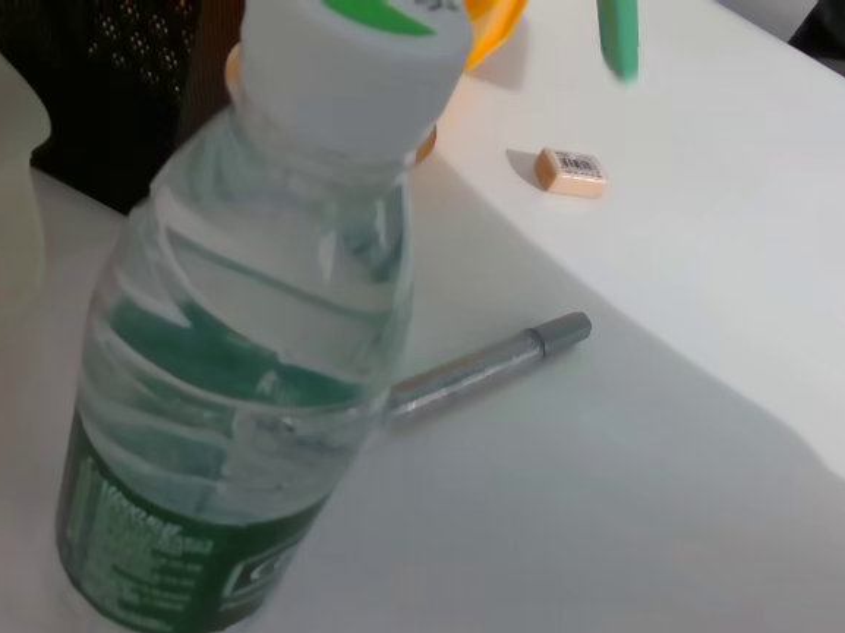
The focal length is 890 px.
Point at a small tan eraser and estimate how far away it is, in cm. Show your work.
Location: (568, 175)
Opposite edges: (534, 168), (605, 179)
Size in pixels = √((605 - 534)² + (179 - 168)²) = 72 px
Real size ≈ 3.5 cm
Distance = focal length · real size / size in pixels = 890 · 3.5 / 72 = 43.3 cm
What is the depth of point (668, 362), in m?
0.39
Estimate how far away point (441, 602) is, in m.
0.27
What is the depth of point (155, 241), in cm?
14.1
